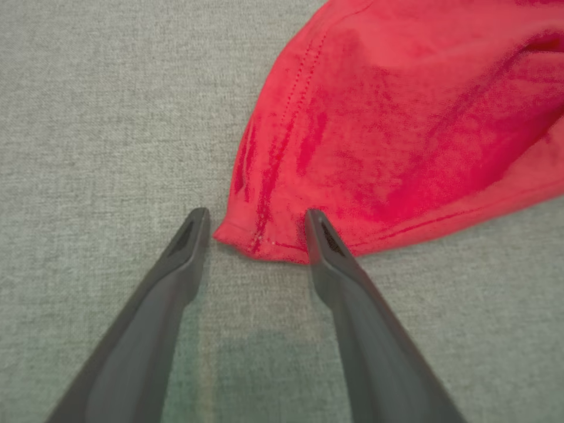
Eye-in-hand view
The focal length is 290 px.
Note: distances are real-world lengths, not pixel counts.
Operator: How far is it from the point at column 179, row 76 over to the point at column 373, row 368?
Robot: 0.128 m
Operator: What's the distance from my viewpoint to the point at column 179, row 76?
Robot: 0.121 m
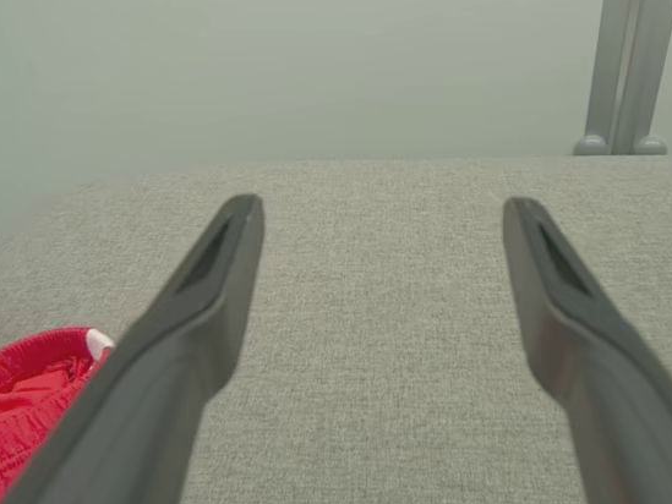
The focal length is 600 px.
Operator: How far is it from the point at column 320, row 456 over to the point at column 666, row 439?
Robot: 0.192 m
Operator: What's the distance from my viewpoint to the point at column 392, row 389?
Robot: 0.262 m
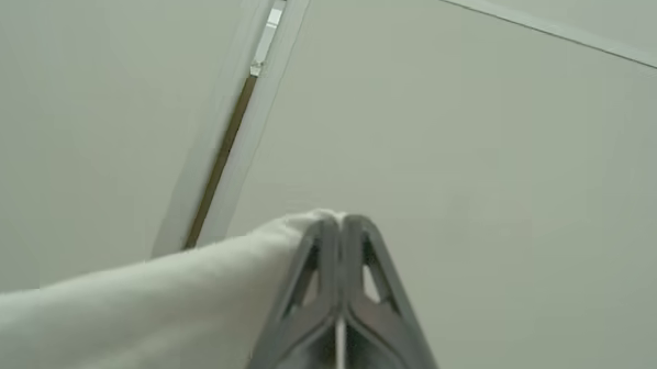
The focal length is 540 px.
Operator: How far is it from the point at column 133, row 223 over to the point at column 399, row 130?
Robot: 0.385 m
Operator: What's the distance from my viewpoint to the point at column 326, row 131?
Robot: 0.758 m
